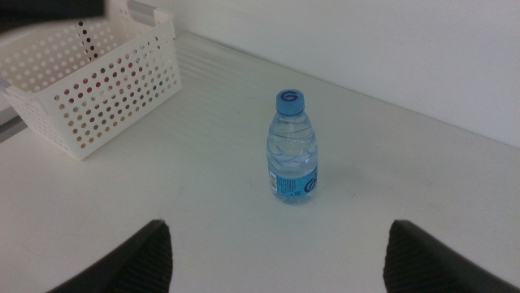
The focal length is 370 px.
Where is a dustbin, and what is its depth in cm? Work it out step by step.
Position in the image: (89, 85)
Endpoints: (14, 108), (175, 54)
Span in the image = sqrt((175 - 14)^2 + (108 - 54)^2) = 170 px
True span: about 26.5 cm
Distance from the camera = focal length * true span / span in the image = 370 * 26.5 / 170 = 57.7 cm
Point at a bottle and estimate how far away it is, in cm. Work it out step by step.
Position in the image: (291, 150)
Endpoints: (266, 146), (317, 146)
Span in the image = 317 - 266 = 51 px
True span: about 6.2 cm
Distance from the camera = focal length * true span / span in the image = 370 * 6.2 / 51 = 45.0 cm
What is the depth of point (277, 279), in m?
0.43
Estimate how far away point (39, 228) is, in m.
0.51
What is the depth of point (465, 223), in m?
0.46
